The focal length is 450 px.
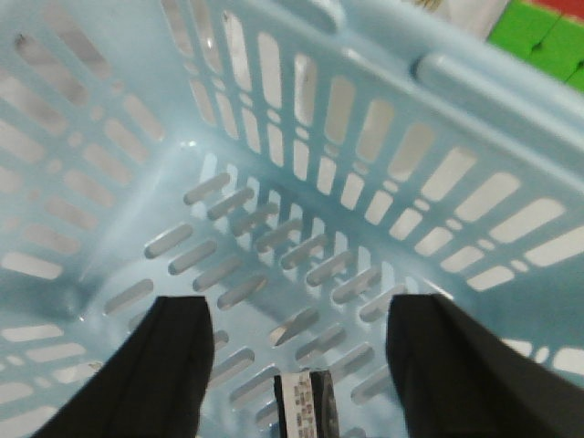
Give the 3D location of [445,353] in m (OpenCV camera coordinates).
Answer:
(0.031, 0.028, 0.089)

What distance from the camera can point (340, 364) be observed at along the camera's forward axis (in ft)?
1.00

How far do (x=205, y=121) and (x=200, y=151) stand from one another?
0.03 metres

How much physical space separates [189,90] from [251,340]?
0.567 feet

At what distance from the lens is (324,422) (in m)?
0.24

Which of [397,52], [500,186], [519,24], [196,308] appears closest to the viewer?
[196,308]

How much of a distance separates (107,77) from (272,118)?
9.2cm

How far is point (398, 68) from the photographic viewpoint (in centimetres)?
17.0

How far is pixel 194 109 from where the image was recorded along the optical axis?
311 mm

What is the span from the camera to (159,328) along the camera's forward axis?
0.10m

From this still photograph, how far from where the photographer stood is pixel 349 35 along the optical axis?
171 millimetres

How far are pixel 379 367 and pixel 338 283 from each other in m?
0.06

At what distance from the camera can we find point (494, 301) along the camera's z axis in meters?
0.28

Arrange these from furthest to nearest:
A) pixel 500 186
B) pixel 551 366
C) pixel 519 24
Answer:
pixel 519 24 → pixel 551 366 → pixel 500 186

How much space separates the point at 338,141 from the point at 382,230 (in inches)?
3.66

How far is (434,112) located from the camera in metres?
0.17

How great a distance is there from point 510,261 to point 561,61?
146mm

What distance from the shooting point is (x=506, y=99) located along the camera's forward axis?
153 millimetres

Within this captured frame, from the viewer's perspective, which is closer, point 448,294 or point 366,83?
point 366,83

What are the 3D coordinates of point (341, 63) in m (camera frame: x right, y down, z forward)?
(0.021, -0.058, 0.182)

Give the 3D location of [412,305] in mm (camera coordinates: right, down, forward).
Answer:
(29, 23, 105)

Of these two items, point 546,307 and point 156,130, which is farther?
point 156,130

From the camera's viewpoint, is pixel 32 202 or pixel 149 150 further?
pixel 149 150
